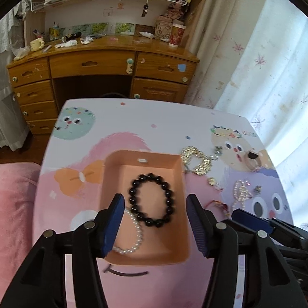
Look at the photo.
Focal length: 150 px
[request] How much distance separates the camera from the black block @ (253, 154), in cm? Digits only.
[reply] 35.5
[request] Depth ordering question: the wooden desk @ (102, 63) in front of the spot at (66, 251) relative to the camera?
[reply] no
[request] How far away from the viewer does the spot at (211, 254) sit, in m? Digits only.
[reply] 0.059
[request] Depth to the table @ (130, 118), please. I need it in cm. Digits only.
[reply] 35.3
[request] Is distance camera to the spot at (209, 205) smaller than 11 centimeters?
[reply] no
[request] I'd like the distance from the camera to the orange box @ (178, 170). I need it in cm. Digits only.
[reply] 25.3
